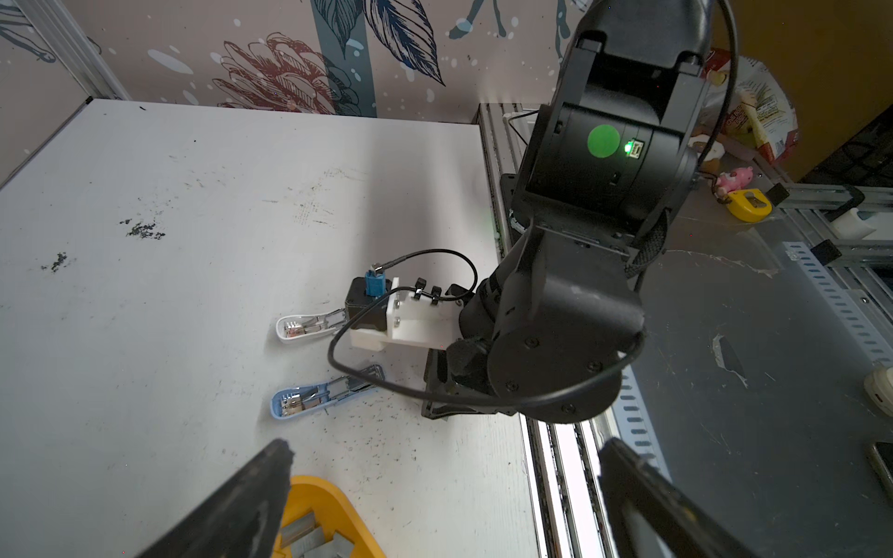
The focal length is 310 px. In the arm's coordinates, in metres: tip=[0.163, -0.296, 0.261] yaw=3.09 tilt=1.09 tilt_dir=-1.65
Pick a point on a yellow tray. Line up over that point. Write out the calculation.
Yellow tray: pixel (314, 494)
Going straight down, the gripper lands at: (429, 494)
Gap right in the picture ~ -0.094 m
Gap up in the picture ~ -0.002 m
Picture right, in the arm's axes = (cos(yaw), sin(yaw)) = (cos(3.09), sin(3.09)) = (-0.999, 0.052)
Picture up, in the arm's axes = (-sin(yaw), cos(yaw)) = (-0.052, -0.999)
Move = gap right * picture right + gap up * picture up = -0.094 * (-0.999, 0.052) + (-0.002) * (-0.052, -0.999) = (0.094, -0.003) m
Goal = tip + move = (0.163, -0.296) + (0.094, -0.003) = (0.257, -0.299) m
Distance to move = sqrt(0.094**2 + (-0.003)**2) = 0.094 m
Lined up already (within 0.02 m)? 0.094 >= 0.02, so no
